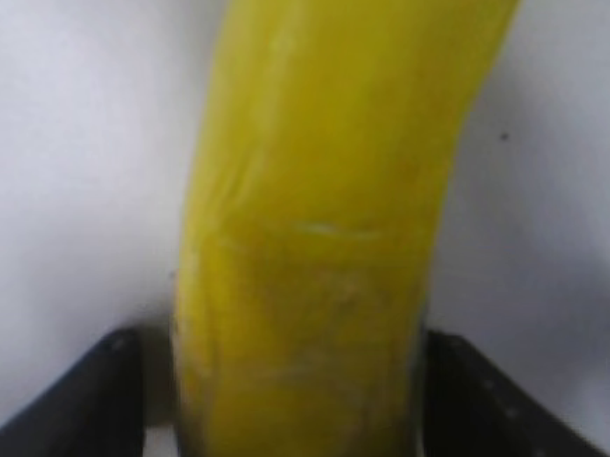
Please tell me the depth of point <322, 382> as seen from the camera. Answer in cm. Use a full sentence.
In this image, the depth of point <322, 382> is roughly 9.7 cm.

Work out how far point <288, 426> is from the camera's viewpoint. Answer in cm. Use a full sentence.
The picture puts point <288, 426> at a depth of 9.7 cm.

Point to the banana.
<339, 167>

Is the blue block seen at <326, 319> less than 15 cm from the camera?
No blue block in view, so I can't say.

